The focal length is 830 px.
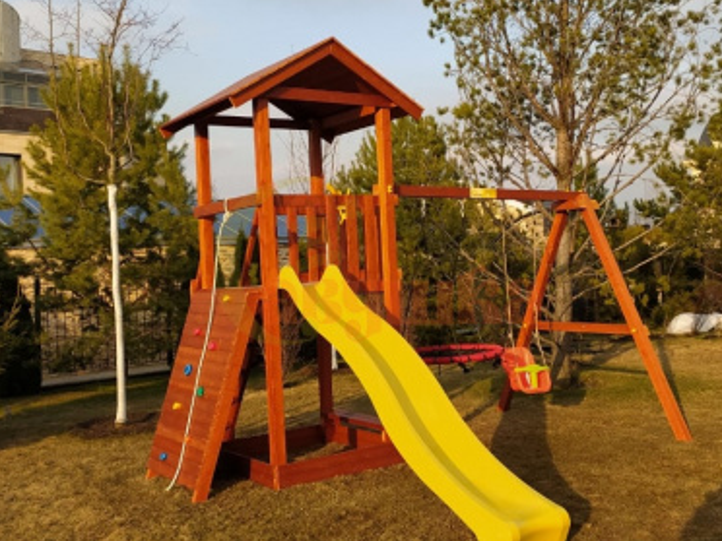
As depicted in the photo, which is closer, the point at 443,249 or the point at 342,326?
the point at 342,326

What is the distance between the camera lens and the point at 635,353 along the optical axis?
16.1 m

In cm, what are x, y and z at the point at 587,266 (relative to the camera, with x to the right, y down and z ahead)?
(336, -6, 1217)

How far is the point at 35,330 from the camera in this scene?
14.6 meters

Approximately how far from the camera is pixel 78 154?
13.2 meters

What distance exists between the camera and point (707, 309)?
71.6 feet

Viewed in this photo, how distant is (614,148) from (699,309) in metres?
12.7

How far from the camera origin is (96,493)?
714 centimetres

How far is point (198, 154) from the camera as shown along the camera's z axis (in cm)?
819

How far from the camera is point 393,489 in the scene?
22.0 ft

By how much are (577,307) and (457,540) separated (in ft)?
48.7

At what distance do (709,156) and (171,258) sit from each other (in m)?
14.3

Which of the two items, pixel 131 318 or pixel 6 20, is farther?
pixel 6 20

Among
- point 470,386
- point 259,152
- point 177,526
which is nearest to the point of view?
point 177,526

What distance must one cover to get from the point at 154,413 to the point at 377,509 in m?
5.91

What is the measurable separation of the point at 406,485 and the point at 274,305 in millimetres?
1846

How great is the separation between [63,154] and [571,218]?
7685mm

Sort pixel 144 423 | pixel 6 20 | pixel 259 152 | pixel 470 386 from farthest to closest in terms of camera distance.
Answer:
pixel 6 20
pixel 470 386
pixel 144 423
pixel 259 152

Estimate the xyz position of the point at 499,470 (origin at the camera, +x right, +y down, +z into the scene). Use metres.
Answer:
(0.93, 1.34, 5.54)

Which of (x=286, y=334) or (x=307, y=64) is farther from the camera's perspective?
(x=286, y=334)

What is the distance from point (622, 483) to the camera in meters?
6.56

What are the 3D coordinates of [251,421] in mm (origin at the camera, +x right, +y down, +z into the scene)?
(-1367, 1893, 10431)

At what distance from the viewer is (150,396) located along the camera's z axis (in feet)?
44.6
